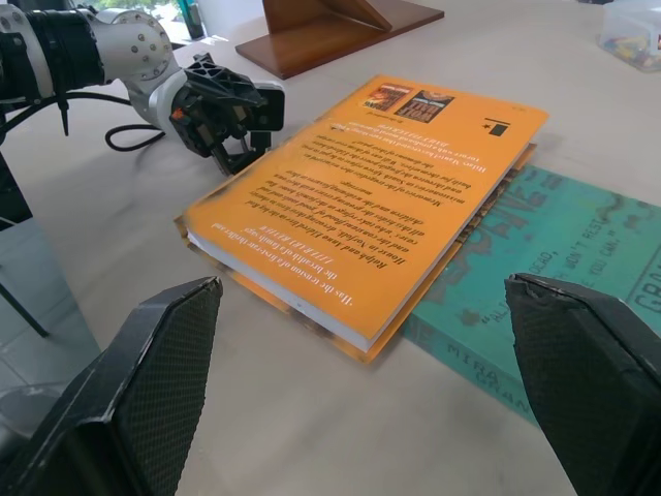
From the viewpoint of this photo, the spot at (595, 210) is 26.7 cm away.
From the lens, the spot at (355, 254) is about 23.5 cm away.
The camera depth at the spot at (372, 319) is 20.2 cm.
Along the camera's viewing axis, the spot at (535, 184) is 29.5 cm out.
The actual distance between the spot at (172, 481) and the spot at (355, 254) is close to 17.6 cm.
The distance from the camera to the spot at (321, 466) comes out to 20.0 cm.
